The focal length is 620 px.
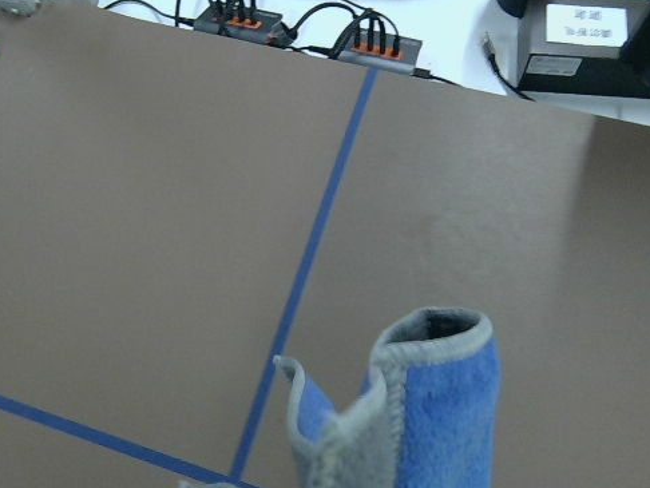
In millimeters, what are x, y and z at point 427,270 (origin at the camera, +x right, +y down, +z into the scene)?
(88, 23, 533)

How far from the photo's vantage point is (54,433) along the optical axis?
1.661ft

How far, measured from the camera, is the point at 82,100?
61.8 centimetres

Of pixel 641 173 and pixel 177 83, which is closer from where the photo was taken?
pixel 641 173

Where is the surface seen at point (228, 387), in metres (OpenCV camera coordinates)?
(-0.080, 0.118, 0.510)

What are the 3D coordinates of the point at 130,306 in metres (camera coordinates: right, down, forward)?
(-0.170, 0.055, 0.540)

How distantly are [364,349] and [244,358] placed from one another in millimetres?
100

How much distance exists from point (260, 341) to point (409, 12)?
0.46 m

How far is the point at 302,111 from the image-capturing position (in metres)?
0.59

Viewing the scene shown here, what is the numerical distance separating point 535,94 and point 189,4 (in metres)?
0.44

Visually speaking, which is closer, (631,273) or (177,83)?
(631,273)

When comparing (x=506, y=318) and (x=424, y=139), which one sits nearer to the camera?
(x=506, y=318)

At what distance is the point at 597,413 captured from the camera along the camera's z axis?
484mm

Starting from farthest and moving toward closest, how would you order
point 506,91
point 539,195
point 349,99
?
1. point 506,91
2. point 349,99
3. point 539,195

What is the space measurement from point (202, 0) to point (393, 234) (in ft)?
1.45

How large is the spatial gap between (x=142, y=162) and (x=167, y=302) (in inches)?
5.67

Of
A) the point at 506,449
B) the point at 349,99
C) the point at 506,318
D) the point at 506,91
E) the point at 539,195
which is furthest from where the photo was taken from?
the point at 506,91

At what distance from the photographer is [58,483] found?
49.3cm

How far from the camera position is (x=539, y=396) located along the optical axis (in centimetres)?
49.1

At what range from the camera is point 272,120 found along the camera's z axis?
594 mm

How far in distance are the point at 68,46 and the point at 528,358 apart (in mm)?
546

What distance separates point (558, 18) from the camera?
0.65 m

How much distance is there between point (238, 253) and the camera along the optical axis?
55.0 cm
